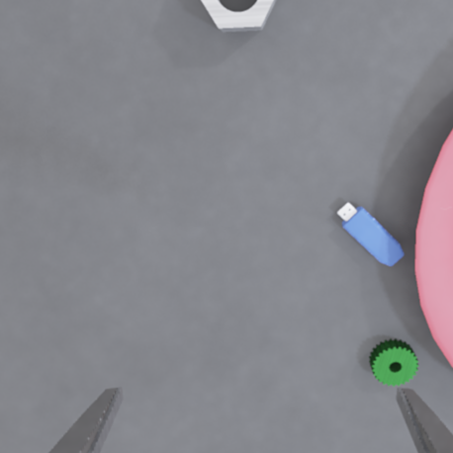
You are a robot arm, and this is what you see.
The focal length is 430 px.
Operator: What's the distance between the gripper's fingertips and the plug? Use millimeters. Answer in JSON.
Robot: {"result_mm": 114}
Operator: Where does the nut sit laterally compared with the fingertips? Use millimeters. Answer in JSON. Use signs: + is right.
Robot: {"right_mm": -7}
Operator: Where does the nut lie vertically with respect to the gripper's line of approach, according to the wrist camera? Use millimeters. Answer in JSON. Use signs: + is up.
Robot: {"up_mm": 121}
